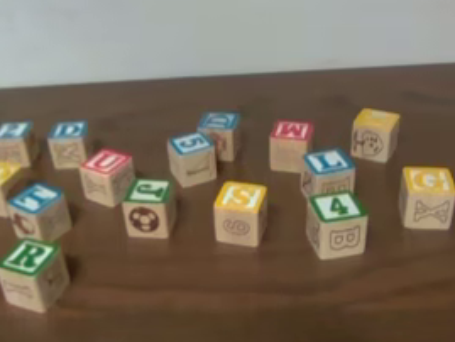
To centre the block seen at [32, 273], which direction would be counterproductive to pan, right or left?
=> right
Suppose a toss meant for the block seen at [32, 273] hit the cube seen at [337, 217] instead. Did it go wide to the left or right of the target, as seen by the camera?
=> right
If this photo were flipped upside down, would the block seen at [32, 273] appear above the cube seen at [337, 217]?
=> yes
